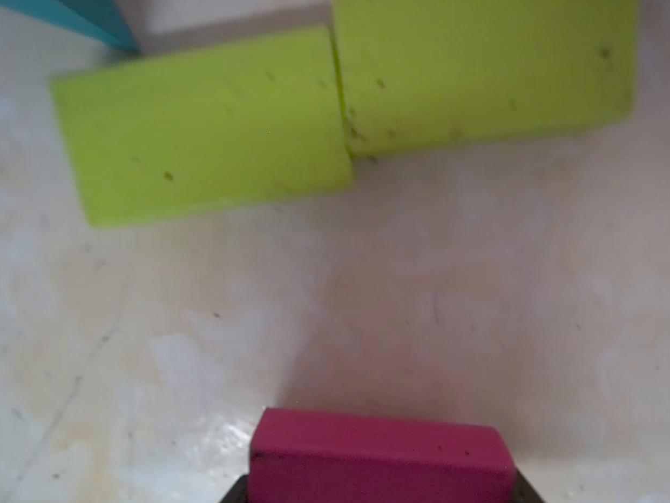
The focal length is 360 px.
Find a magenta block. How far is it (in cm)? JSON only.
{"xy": [359, 484], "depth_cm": 8.3}
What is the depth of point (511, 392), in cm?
10.6
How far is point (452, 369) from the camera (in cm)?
10.5
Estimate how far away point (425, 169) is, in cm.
9.3
